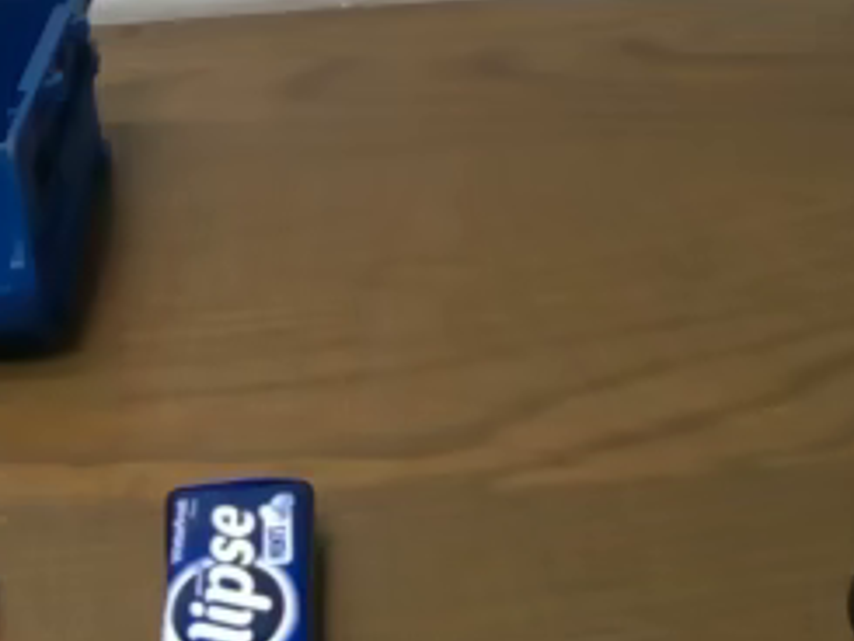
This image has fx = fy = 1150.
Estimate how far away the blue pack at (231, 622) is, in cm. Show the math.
Real size ≈ 3.5 cm
Opposite edges: (166, 624), (316, 621)
Apparent size = √((316 - 166)² + (624 - 621)²) = 150 px
Distance from the camera = focal length × real size / apparent size = 1150 × 3.5 / 150 = 26.8 cm
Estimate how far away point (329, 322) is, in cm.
39.3
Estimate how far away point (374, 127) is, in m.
0.51
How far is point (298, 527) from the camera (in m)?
0.28
